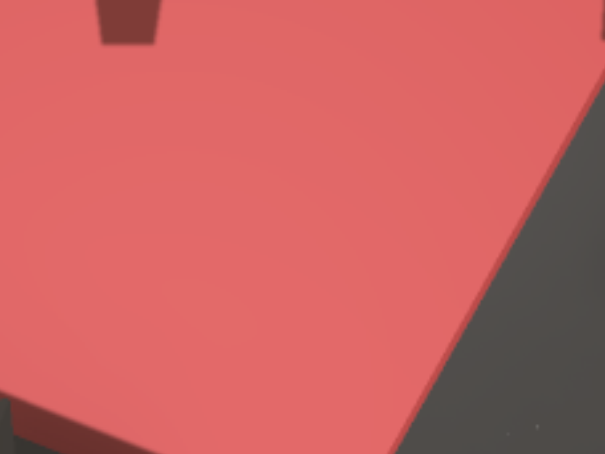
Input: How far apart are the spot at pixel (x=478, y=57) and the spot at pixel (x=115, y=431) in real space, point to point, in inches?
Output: Somewhere around 4.1 inches.
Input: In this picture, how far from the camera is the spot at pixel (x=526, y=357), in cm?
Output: That's 104.2 centimetres.
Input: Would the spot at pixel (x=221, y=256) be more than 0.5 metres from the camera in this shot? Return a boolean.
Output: false
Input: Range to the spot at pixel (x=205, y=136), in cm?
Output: 21.8 centimetres.
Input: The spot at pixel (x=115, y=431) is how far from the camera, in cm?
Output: The spot at pixel (x=115, y=431) sits about 23.8 centimetres away.
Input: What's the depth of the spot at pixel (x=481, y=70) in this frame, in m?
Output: 0.215 metres.
